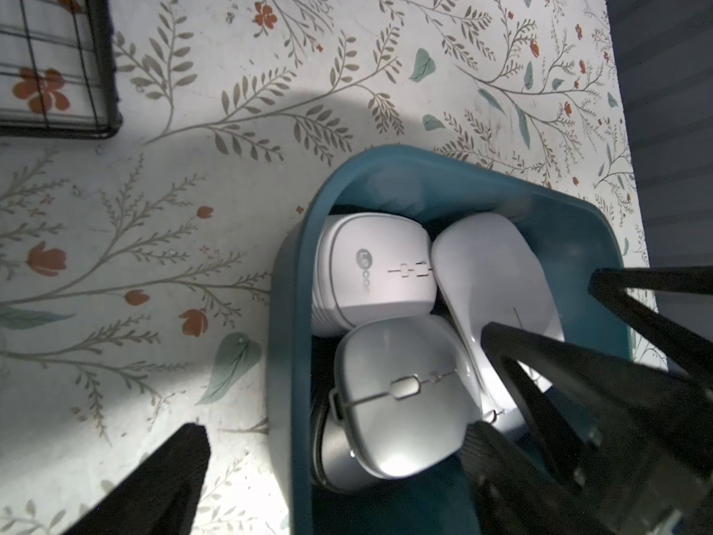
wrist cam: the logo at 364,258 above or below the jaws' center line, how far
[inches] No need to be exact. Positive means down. -1
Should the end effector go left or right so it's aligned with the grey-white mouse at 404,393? right
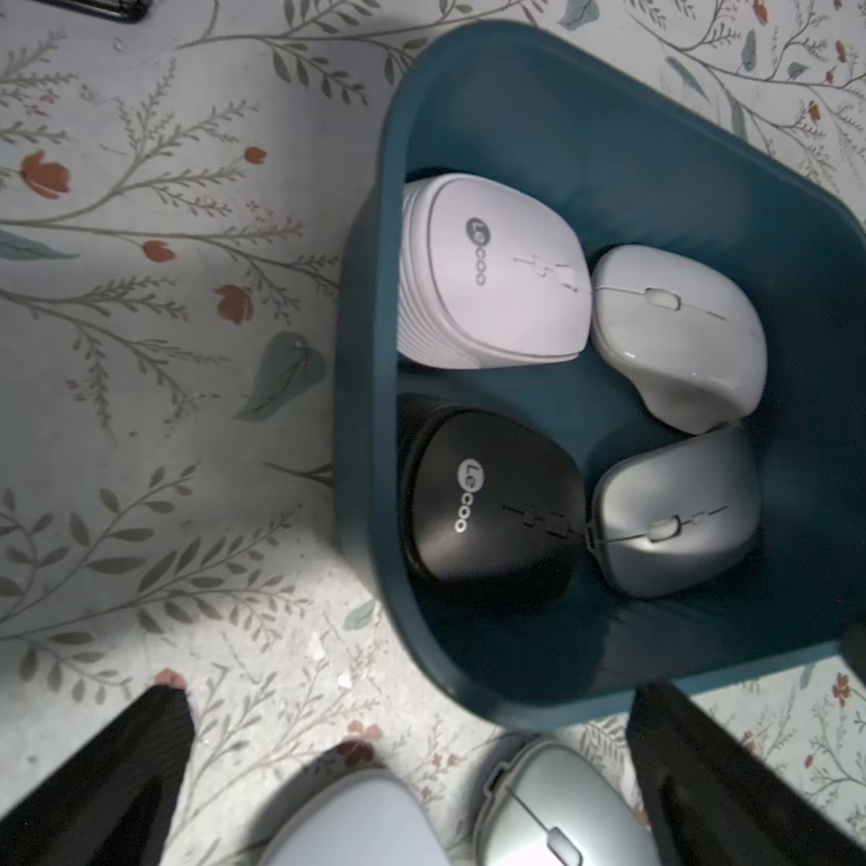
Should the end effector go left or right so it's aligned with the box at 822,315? right
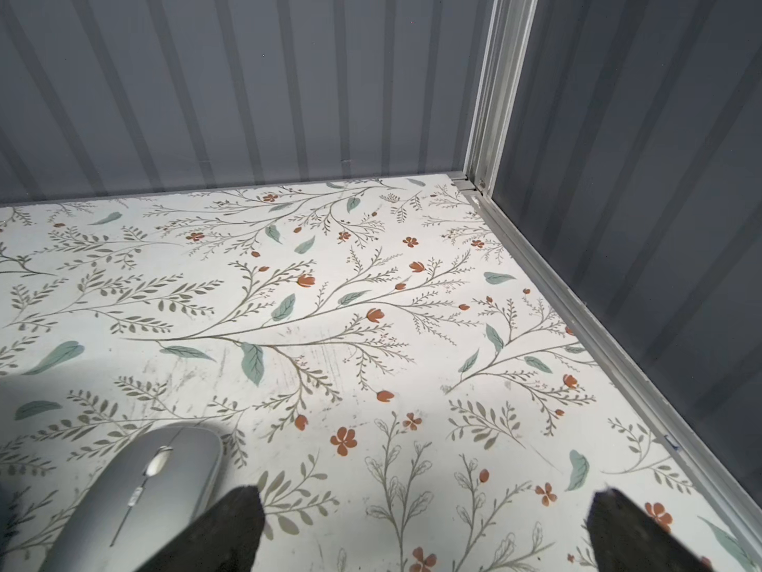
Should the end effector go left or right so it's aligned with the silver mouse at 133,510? left
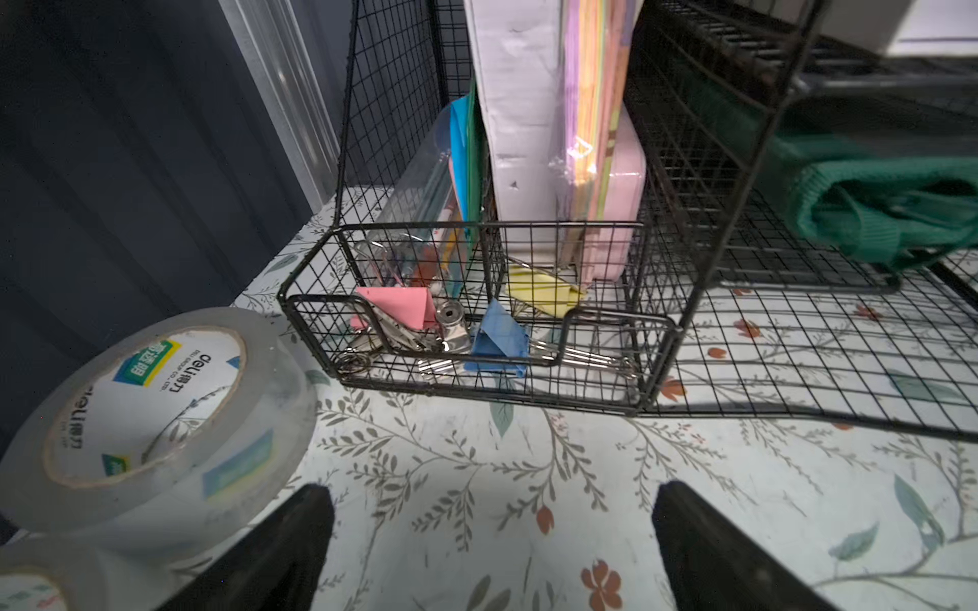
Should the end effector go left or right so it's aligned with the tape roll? left
